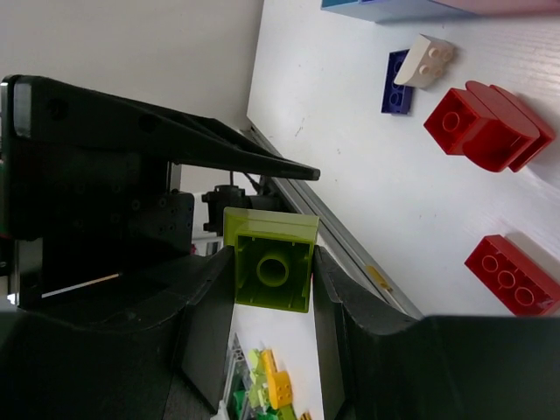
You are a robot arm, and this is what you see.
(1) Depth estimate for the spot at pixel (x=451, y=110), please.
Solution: That's 8.9in.
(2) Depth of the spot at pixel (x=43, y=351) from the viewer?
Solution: It's 1.4in away.
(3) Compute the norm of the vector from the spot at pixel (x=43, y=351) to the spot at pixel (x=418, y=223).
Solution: I get 14.0in.
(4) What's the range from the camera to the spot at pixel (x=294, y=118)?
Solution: I'd say 23.5in.
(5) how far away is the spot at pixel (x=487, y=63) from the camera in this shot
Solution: About 11.0in from the camera.
